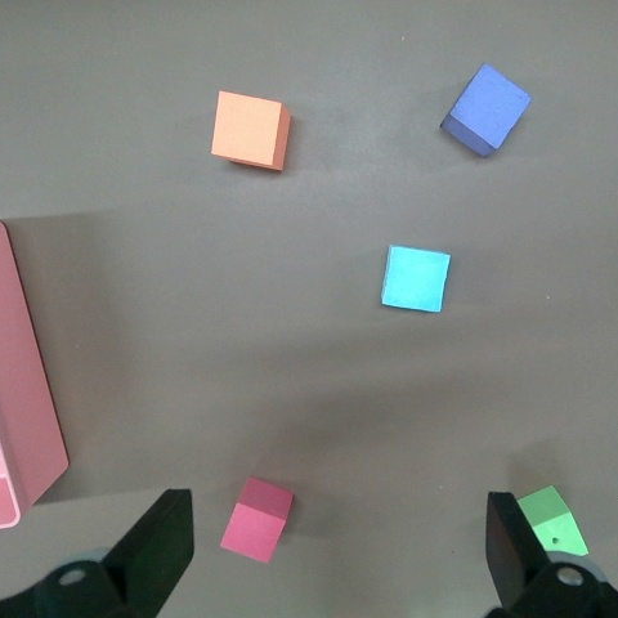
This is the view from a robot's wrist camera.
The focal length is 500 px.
Vertical misalignment, gripper frame, to the blue block at pixel (491, 103): how much and which way in mm? Reply in plain English. Approximately 236 mm up.
The blue block at pixel (491, 103) sideways from the fingers: how far in mm? Reply in plain English. From here, 122 mm to the right.
The blue block at pixel (491, 103) — depth in mm? Reply in plain English. About 476 mm from the camera.
